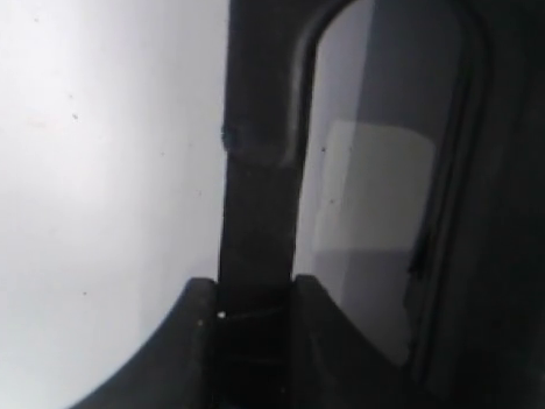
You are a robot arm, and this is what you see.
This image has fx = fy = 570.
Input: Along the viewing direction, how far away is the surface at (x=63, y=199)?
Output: 147 mm
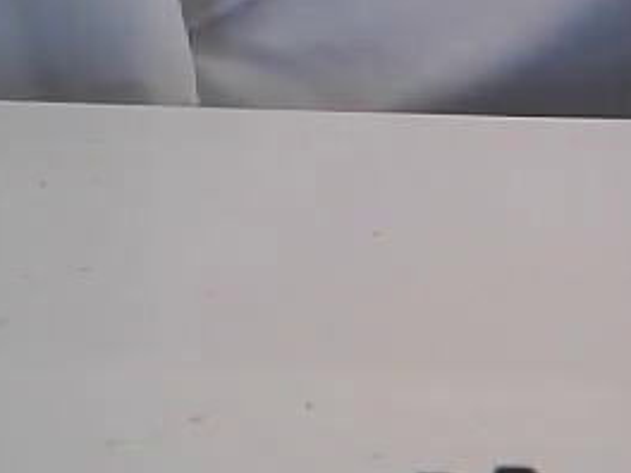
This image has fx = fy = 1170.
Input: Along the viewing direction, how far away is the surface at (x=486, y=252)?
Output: 542 mm
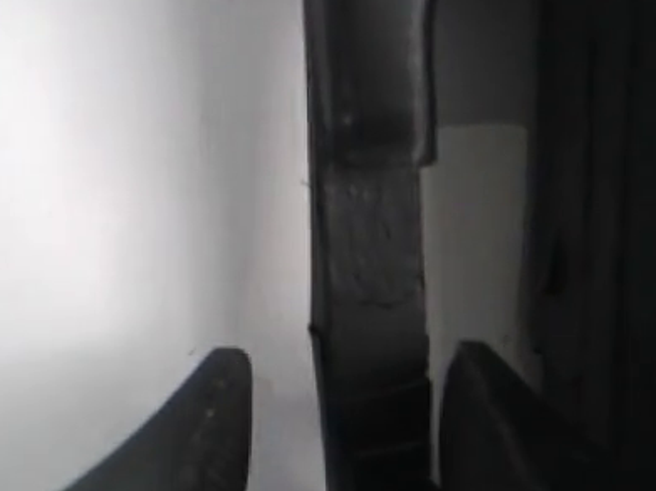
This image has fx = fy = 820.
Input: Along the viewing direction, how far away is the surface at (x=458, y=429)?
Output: 111 mm
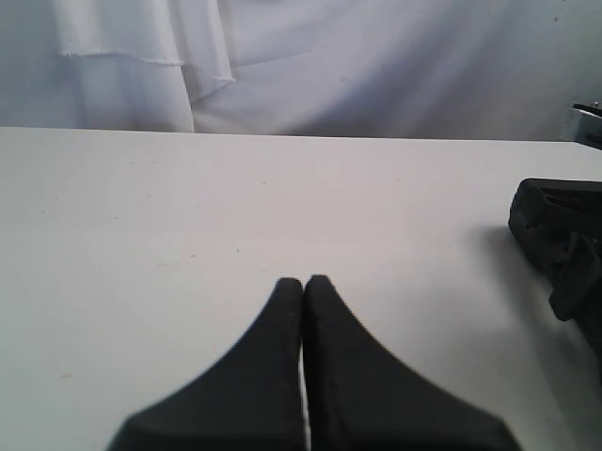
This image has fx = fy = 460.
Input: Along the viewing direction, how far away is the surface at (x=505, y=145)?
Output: 651 mm
